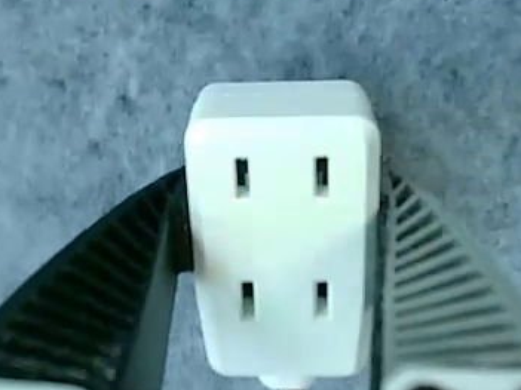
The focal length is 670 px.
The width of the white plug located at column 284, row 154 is 3 cm.
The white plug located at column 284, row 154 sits 11 cm from the camera.
